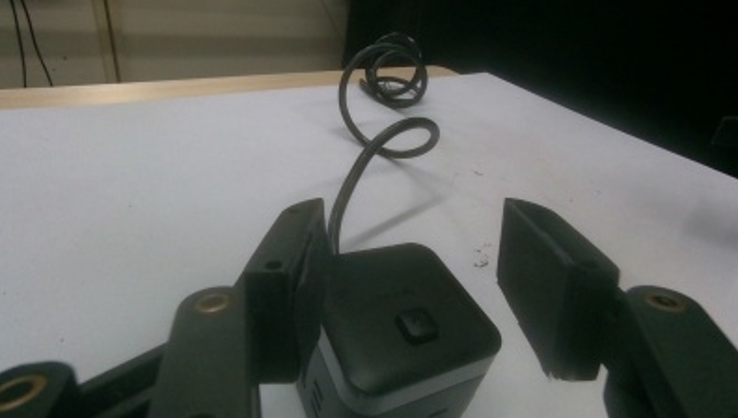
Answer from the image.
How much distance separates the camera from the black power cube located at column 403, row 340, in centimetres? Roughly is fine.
Maybe 13 centimetres.
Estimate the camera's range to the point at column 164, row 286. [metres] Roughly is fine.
About 0.21 metres.
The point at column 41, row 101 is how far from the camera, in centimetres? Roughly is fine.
Roughly 38 centimetres.
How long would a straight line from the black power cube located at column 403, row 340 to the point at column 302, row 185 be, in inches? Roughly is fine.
It comes to 8 inches.
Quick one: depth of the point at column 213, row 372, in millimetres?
Approximately 54 millimetres.
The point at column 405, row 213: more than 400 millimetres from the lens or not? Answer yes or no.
No
